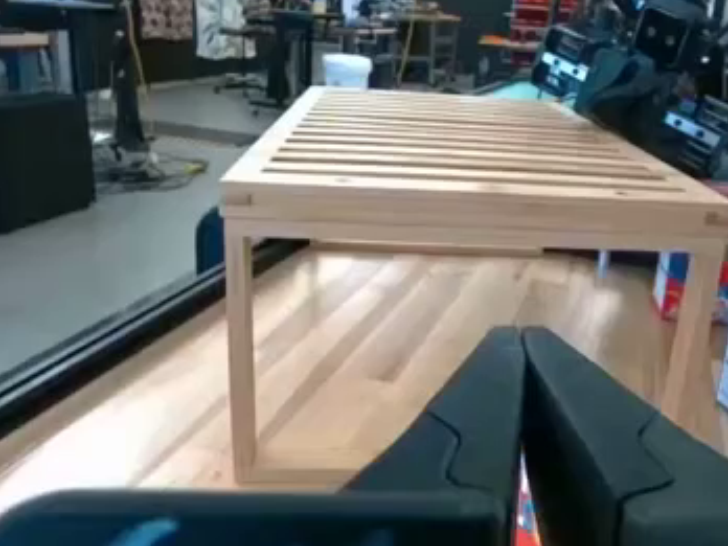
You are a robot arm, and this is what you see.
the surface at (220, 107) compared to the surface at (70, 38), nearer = the surface at (70, 38)
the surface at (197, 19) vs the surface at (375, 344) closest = the surface at (375, 344)
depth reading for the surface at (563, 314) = 0.58 meters
